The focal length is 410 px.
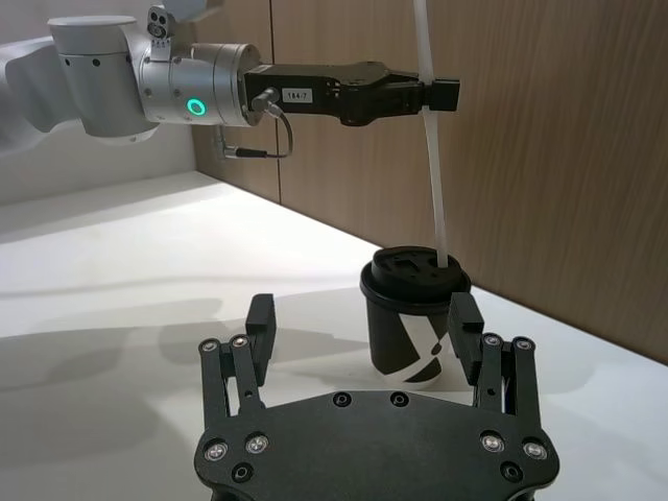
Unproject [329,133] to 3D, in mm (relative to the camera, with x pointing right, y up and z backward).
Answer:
(-11, 181, -637)

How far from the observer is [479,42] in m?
0.430

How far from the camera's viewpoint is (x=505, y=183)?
0.449 metres

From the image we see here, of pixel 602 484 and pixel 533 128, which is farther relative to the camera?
pixel 533 128

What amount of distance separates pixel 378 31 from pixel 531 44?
0.200 metres

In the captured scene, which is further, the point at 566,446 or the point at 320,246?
the point at 320,246

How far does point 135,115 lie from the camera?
1.037ft

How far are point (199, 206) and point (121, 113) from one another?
485 millimetres

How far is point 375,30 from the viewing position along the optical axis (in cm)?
52.2

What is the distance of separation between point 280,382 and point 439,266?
176 millimetres

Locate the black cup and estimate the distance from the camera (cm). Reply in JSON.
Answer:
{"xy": [409, 315], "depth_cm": 30.8}

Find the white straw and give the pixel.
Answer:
(433,166)

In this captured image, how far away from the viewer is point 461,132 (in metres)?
0.471

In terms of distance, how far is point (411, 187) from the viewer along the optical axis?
1.791ft

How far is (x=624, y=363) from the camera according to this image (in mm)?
385

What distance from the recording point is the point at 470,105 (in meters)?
0.456

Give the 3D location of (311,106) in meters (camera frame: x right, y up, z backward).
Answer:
(-0.017, 0.097, -0.279)

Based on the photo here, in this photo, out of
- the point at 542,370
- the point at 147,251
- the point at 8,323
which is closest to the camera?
the point at 542,370

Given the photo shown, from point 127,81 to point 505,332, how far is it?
41.5 centimetres
